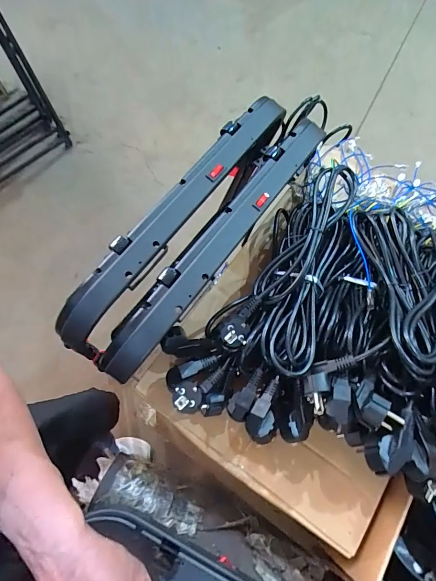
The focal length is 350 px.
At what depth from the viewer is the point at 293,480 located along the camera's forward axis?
44.3cm

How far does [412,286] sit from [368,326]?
0.244 ft

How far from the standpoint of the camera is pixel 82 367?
5.310 ft

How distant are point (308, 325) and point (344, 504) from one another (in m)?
0.22

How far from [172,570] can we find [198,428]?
16.0cm

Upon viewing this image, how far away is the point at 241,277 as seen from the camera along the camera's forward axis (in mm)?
543

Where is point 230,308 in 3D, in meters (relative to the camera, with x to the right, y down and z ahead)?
(0.016, 0.025, 0.465)

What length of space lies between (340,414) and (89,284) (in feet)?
1.05

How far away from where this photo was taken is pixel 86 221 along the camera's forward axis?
158.4 centimetres

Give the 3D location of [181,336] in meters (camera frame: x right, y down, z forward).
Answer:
(-0.048, 0.060, 0.456)

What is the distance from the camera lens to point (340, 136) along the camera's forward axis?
24.54 inches

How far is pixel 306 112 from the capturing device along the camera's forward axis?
642 mm

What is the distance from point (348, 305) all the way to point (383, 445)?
20.0 centimetres

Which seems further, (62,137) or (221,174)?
(62,137)

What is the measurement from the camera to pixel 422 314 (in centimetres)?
41.0

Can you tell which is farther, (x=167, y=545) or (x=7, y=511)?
(x=167, y=545)

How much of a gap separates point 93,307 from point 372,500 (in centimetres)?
41.7

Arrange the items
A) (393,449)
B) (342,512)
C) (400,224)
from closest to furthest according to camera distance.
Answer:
(393,449) < (342,512) < (400,224)

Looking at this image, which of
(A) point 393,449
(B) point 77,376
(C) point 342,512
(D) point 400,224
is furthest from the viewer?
(B) point 77,376

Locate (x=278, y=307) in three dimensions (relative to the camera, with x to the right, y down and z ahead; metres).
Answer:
(0.078, 0.023, 0.449)

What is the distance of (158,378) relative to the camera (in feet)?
1.57

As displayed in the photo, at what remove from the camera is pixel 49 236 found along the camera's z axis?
156.3cm

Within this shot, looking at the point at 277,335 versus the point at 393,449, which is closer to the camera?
the point at 393,449
